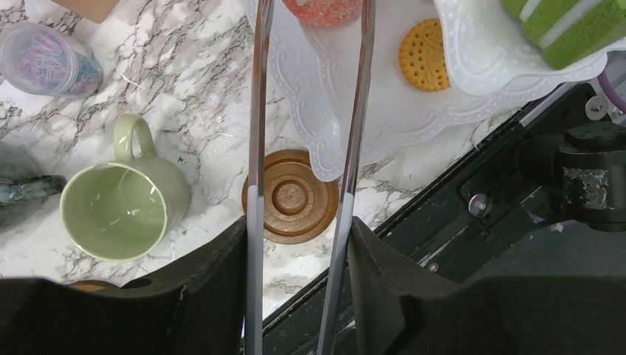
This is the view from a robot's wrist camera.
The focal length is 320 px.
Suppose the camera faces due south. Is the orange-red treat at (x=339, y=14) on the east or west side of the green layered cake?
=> east
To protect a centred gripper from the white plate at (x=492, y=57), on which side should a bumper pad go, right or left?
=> right
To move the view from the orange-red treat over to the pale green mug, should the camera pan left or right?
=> left
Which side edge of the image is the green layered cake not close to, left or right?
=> left
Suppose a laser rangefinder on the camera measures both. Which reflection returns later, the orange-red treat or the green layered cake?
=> the orange-red treat
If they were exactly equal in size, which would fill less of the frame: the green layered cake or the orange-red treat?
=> the orange-red treat
